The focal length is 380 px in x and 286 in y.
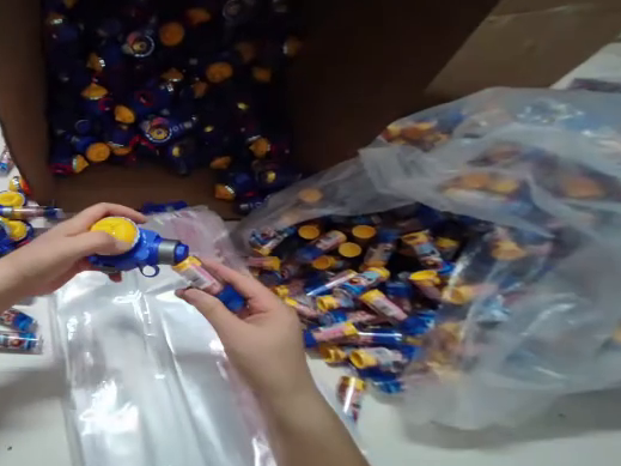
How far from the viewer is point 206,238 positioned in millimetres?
515

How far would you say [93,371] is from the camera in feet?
1.170

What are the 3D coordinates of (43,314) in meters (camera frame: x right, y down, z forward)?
(-0.286, 0.134, 0.371)

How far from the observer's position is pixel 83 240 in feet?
0.779

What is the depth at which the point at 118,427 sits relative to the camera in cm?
33.8

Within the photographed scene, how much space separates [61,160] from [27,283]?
378 millimetres

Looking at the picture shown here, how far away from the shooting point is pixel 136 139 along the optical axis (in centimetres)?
52.4

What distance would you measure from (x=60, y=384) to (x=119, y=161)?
17.27 inches

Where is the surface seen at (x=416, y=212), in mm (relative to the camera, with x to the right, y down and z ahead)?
(108, -32, 561)

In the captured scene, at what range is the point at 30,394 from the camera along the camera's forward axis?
319 millimetres

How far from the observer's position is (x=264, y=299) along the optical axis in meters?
0.309

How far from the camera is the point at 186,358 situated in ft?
1.380

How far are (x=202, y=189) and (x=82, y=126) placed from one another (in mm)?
229

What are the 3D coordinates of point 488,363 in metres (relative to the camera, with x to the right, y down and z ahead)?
(0.137, 0.153, 0.469)

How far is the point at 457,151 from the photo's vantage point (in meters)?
0.435
